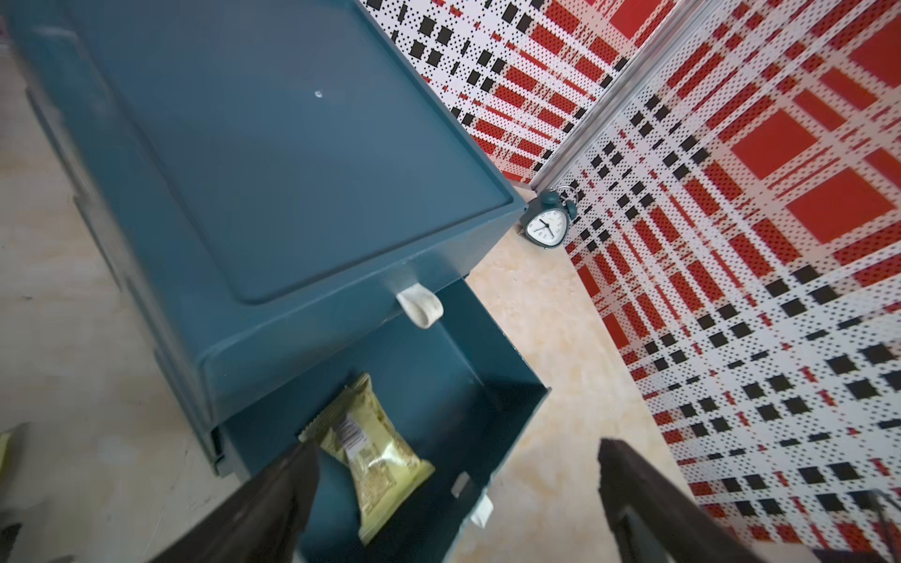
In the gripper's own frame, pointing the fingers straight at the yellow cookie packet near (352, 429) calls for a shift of 65 mm left and 83 mm down.
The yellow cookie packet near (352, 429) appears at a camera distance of 201 mm.
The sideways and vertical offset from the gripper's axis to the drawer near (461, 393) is 6 mm right and 125 mm down.
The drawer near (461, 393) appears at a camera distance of 282 mm.
